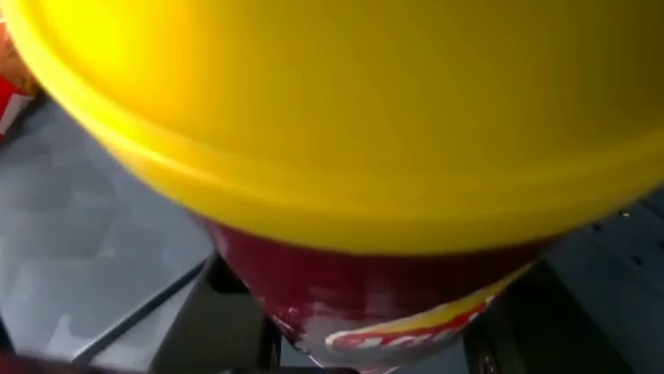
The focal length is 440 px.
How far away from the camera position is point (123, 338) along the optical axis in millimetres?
241

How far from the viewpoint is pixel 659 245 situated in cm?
21.8

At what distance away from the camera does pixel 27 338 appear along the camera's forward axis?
242mm

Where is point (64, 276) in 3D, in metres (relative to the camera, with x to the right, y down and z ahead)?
(-0.157, 0.053, 0.258)

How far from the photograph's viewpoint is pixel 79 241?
0.269 m

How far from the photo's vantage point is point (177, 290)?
0.833 feet

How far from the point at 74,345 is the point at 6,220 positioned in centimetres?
9.9

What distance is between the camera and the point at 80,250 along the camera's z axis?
266 mm

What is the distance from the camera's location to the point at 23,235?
27.1 centimetres

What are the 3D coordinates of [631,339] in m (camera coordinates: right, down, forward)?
(0.155, 0.079, 0.231)

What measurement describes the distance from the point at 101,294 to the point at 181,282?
4.6 centimetres

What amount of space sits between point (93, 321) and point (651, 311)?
30.2 cm

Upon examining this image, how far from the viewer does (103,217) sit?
0.276m

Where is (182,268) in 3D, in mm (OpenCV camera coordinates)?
(-88, 48, 259)

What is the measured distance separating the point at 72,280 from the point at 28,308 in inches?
1.04

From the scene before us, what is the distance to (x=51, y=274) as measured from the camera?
25.9 cm
